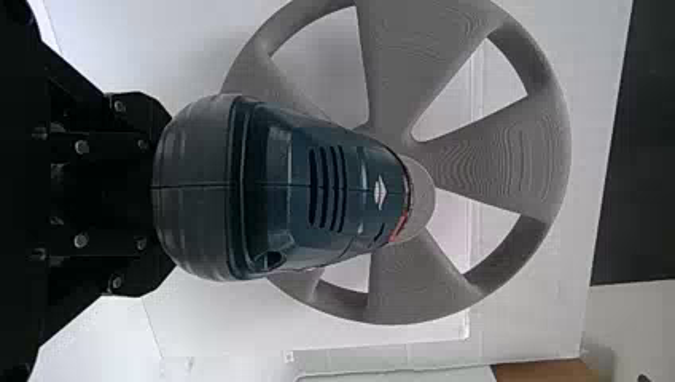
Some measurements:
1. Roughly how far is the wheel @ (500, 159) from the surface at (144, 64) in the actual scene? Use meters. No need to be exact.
From the wheel @ (500, 159) to the surface at (144, 64) it is 0.34m.
